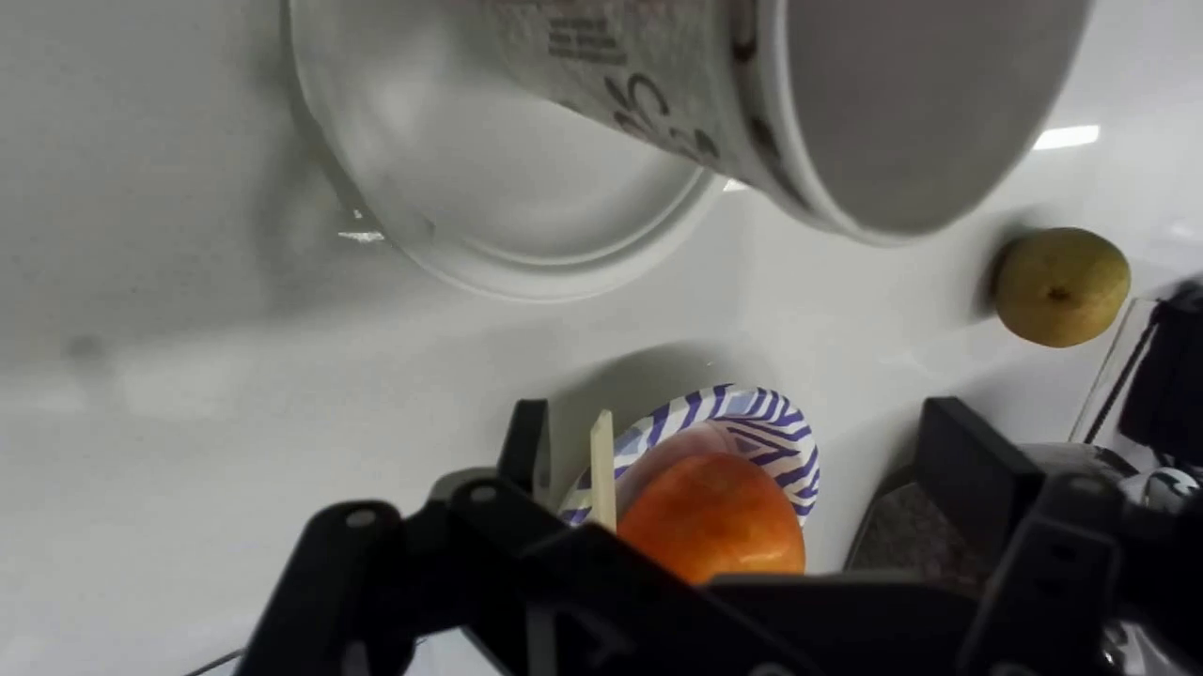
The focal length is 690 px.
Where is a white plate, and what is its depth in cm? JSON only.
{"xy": [532, 205], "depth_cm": 21.2}
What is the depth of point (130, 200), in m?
0.16
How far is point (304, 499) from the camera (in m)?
0.21
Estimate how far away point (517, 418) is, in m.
0.14
